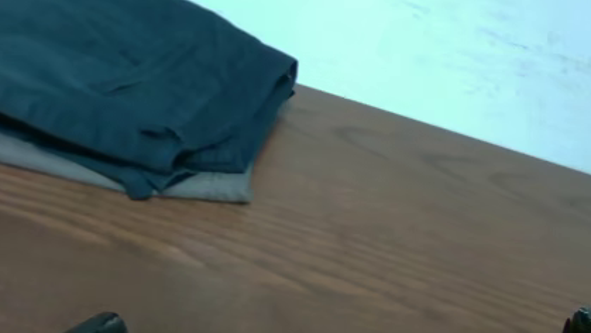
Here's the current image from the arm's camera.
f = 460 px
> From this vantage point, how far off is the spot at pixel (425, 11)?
53.4 cm
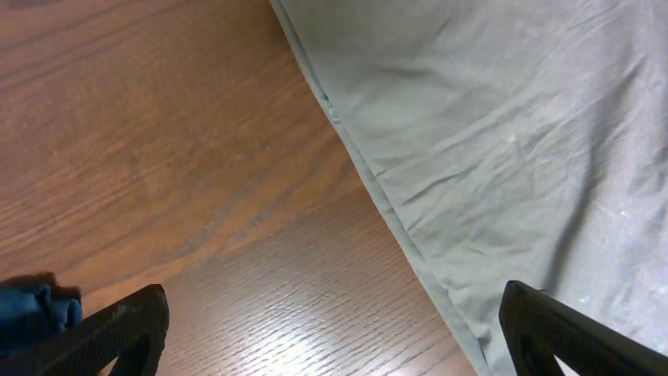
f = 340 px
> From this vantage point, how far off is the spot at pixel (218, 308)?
27.2 cm
